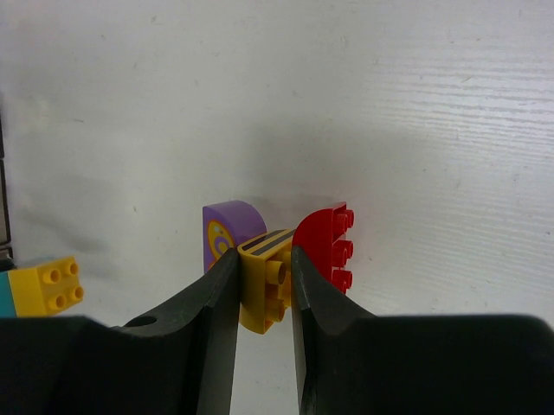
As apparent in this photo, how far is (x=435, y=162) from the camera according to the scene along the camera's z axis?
182 millimetres

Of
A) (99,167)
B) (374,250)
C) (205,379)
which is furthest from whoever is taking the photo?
(99,167)

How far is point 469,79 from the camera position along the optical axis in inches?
6.69

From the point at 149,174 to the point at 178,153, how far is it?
0.03 meters

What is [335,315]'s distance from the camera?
7.6cm

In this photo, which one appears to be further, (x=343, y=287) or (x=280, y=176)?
(x=280, y=176)

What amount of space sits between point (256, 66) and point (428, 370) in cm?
20.4

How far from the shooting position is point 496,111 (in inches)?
6.63

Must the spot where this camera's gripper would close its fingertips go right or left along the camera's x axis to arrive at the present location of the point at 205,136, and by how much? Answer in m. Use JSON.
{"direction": "left", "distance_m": 0.043}

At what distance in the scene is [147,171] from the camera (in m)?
0.25

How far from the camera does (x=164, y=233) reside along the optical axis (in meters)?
0.25

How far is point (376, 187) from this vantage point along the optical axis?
195 millimetres

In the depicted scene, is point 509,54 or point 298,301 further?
point 509,54

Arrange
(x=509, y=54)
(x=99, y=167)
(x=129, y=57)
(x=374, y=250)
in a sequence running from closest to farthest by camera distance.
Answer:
(x=509, y=54) < (x=374, y=250) < (x=129, y=57) < (x=99, y=167)

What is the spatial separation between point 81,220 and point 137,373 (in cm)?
27.6

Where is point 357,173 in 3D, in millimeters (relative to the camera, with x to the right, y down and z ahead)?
(45, -21, 197)

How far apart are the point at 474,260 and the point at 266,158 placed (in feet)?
0.43

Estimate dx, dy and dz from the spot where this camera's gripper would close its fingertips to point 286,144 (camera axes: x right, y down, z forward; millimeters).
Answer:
(10, -59, 59)

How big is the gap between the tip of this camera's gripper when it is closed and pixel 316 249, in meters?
0.02

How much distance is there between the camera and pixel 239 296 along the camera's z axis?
116 millimetres

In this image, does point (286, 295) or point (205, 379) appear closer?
point (205, 379)

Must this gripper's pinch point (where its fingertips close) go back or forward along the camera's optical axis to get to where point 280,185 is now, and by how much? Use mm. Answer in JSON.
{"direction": "forward", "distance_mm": 65}

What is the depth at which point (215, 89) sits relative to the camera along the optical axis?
8.56 inches

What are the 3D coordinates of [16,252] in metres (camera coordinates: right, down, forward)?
(-0.245, 0.039, 0.316)

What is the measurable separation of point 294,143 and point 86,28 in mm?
176

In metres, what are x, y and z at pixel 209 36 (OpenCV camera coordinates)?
(-0.043, -0.108, 0.212)

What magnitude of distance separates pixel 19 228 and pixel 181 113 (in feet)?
0.67
